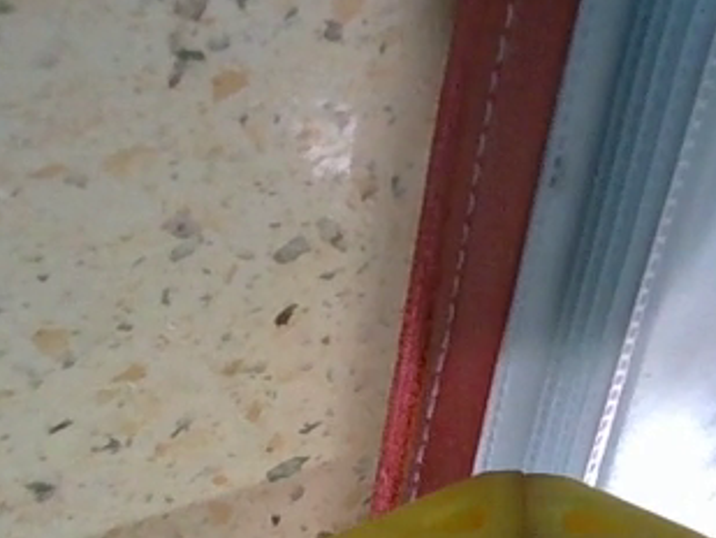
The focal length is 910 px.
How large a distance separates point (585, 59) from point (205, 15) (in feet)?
0.107

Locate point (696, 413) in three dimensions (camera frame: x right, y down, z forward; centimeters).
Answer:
(4.3, 1.9, 11.1)

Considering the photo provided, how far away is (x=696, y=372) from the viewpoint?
105 mm

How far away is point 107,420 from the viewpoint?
83 mm

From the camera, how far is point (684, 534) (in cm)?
7.4

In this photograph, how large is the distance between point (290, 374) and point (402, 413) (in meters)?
0.012

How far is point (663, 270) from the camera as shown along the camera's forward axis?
91 mm

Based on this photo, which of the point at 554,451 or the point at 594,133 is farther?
the point at 554,451

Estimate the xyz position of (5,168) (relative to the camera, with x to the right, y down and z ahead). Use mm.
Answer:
(-24, -7, 67)

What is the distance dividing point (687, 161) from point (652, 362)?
0.086 ft

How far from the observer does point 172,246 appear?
0.077m

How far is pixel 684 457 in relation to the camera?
0.115 metres

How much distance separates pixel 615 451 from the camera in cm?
10.5

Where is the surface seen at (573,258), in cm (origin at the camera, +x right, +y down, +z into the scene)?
(2.2, -0.1, 8.9)

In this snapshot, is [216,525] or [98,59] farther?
[216,525]

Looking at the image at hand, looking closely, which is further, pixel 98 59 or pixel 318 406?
pixel 318 406

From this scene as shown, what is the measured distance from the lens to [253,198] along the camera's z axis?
78 mm

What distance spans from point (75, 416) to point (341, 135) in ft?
0.106

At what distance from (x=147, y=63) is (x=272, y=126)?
0.039 ft

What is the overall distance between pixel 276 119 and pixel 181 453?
1.34 inches

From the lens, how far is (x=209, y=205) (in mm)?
77
